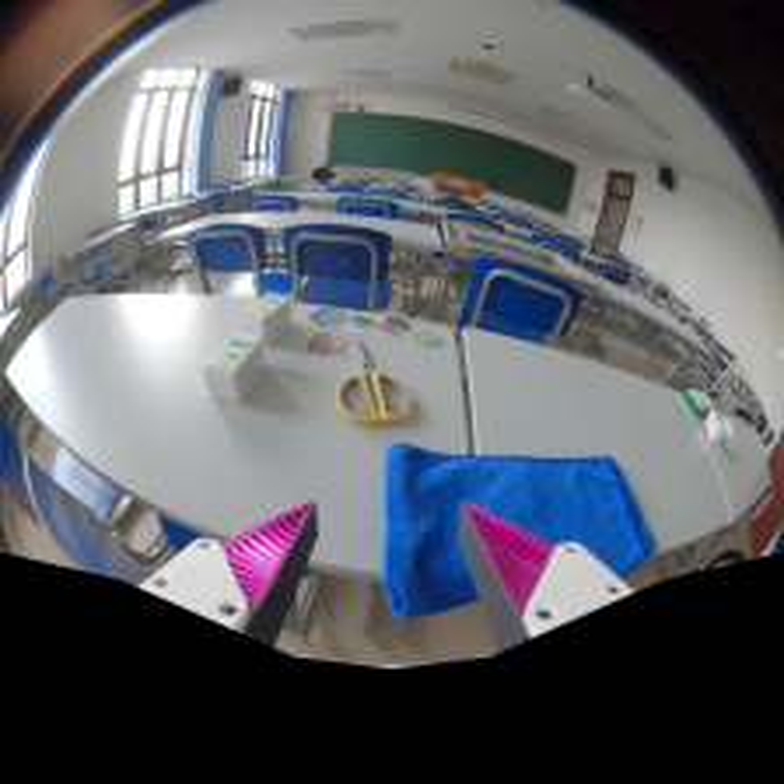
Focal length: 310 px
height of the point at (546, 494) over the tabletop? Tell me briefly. Its height is 1.5 centimetres.
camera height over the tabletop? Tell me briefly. It's 23.9 centimetres up.
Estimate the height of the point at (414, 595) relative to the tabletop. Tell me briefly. Its height is 2.6 centimetres.
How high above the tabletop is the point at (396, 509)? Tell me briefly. Its height is 3.1 centimetres.
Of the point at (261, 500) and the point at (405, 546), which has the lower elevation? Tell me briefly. The point at (261, 500) is lower.
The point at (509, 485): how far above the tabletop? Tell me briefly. Its height is 1.7 centimetres.
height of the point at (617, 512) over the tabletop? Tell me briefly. It's 1.5 centimetres up.
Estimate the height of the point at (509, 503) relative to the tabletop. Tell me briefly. Its height is 1.6 centimetres.
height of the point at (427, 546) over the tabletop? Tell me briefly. It's 2.9 centimetres up.
